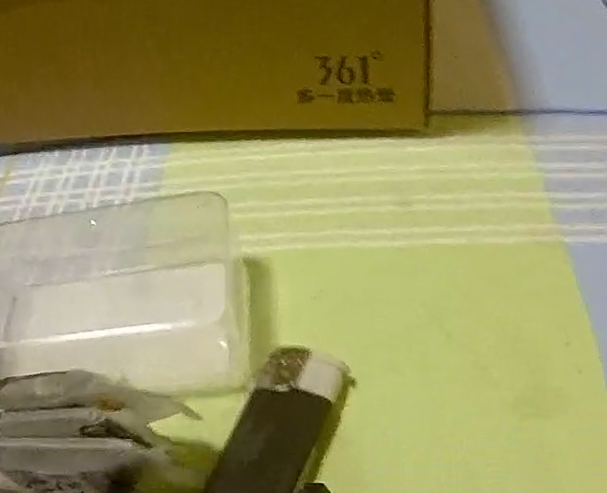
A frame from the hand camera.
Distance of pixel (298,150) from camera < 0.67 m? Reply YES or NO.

YES.

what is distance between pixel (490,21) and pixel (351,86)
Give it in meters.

0.124

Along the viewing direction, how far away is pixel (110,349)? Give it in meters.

0.209

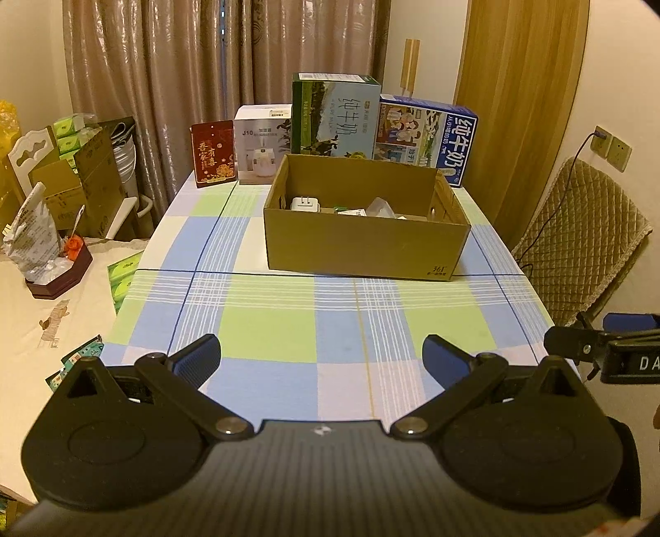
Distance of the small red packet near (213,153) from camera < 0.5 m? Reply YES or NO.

NO.

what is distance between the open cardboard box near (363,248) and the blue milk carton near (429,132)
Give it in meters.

0.441

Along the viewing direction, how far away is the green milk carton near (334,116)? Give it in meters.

0.654

